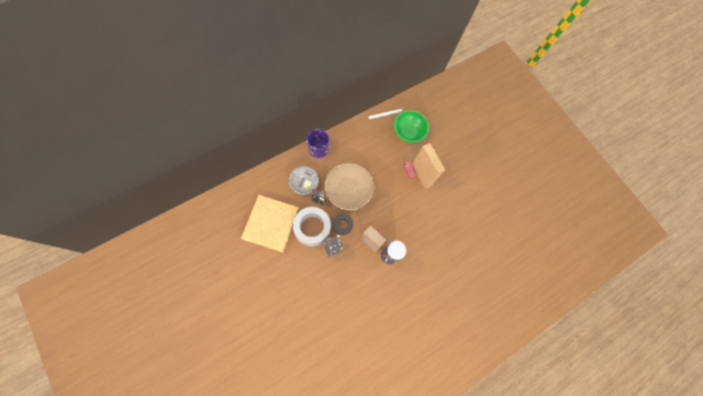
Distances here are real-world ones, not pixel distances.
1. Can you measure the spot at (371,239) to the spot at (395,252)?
Around 8.2 cm
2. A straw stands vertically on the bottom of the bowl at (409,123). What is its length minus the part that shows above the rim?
Around 3.6 cm
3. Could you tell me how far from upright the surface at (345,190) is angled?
Around 90°
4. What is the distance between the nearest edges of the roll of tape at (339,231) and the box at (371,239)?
Around 3.9 cm
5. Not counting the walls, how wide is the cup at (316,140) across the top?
Around 6.8 cm
